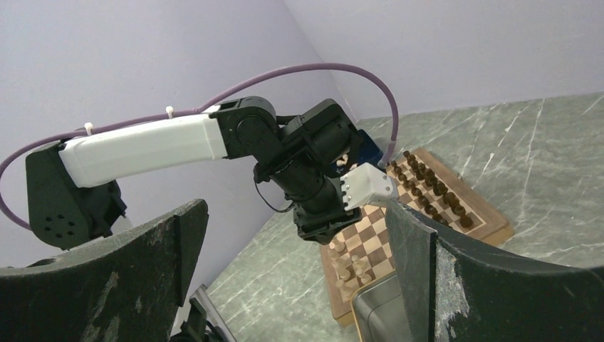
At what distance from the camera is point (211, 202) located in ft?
2.70

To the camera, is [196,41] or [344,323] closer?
[344,323]

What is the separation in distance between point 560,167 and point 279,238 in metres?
0.58

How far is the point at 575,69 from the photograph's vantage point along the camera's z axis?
1.746ft

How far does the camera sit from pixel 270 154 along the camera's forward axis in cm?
36.7

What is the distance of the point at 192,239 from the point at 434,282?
0.315 feet

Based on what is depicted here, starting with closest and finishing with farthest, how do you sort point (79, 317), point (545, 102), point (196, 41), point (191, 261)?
point (79, 317) < point (191, 261) < point (545, 102) < point (196, 41)

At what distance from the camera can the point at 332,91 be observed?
1.02m

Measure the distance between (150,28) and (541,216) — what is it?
86.3 centimetres

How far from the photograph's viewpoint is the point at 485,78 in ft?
2.15

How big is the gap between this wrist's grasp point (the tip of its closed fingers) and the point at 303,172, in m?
0.25

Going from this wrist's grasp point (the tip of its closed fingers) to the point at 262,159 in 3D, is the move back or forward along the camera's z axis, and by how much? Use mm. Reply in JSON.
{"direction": "forward", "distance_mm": 219}

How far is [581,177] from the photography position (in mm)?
432

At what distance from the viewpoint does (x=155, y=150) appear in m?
0.35

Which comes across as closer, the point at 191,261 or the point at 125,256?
the point at 125,256

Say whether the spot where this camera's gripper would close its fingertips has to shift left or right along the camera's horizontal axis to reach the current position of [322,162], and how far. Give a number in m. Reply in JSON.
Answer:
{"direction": "right", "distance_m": 0.024}

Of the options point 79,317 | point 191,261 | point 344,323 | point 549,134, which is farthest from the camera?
point 549,134

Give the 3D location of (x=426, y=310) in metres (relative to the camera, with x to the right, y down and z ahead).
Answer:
(0.038, 0.045, 0.099)

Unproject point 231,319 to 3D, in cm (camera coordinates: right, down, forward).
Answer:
(-16.0, 31.6, 64.9)

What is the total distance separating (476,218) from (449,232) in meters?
0.41

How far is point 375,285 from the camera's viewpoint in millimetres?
444

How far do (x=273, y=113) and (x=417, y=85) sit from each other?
556 millimetres

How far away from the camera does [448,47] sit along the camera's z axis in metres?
0.67

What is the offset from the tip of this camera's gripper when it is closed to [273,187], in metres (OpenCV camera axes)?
(-0.095, 0.032, 0.759)

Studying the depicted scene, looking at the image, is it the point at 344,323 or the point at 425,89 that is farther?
the point at 425,89

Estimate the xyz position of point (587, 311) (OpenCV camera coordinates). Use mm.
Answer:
(42, 21, 46)

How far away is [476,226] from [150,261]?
1.498ft
